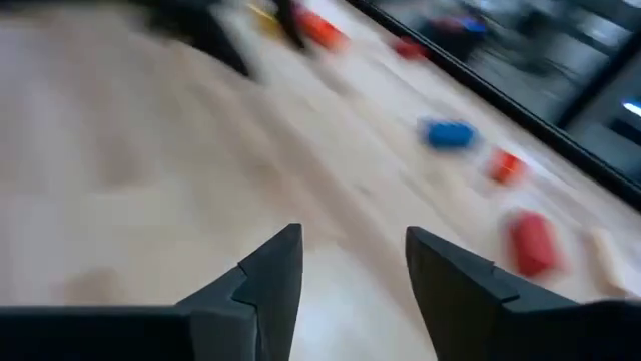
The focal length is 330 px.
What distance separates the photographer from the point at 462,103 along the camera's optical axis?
1.675 ft

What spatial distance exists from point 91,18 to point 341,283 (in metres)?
0.548

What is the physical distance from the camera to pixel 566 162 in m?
0.453

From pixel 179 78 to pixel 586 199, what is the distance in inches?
21.79

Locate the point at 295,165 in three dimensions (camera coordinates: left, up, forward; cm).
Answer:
(3.5, 1.6, 36.9)

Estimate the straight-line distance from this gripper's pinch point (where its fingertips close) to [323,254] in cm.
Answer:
20.1

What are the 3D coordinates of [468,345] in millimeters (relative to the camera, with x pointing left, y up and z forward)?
(-30, -35, 68)

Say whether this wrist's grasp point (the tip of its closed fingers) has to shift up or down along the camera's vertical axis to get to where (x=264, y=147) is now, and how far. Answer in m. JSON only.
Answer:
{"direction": "up", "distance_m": 0.056}

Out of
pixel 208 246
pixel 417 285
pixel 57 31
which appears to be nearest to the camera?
pixel 417 285

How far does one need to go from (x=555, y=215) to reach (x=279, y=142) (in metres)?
0.339

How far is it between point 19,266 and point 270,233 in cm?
19.8

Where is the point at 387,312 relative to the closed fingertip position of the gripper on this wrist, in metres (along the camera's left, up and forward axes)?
(-0.041, -0.094, 0.168)

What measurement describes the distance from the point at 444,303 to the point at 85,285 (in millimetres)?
284

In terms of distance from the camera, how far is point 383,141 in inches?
16.50

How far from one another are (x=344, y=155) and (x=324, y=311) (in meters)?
0.185

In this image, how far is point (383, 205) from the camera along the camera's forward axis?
35.2 centimetres

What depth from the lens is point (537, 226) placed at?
327 millimetres

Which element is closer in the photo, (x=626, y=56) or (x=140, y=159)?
(x=140, y=159)

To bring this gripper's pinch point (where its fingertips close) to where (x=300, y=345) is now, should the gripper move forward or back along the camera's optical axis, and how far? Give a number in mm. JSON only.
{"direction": "forward", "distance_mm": 140}

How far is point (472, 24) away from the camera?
201.5 cm

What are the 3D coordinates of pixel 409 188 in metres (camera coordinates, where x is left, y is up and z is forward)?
(-0.095, -0.009, 0.375)

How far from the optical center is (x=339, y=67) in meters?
0.518

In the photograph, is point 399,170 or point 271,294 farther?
point 399,170

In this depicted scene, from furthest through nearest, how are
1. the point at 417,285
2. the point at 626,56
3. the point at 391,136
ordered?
the point at 626,56 > the point at 391,136 > the point at 417,285

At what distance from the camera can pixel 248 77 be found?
0.984 ft

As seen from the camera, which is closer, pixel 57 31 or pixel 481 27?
pixel 57 31

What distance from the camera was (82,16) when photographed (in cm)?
49.7
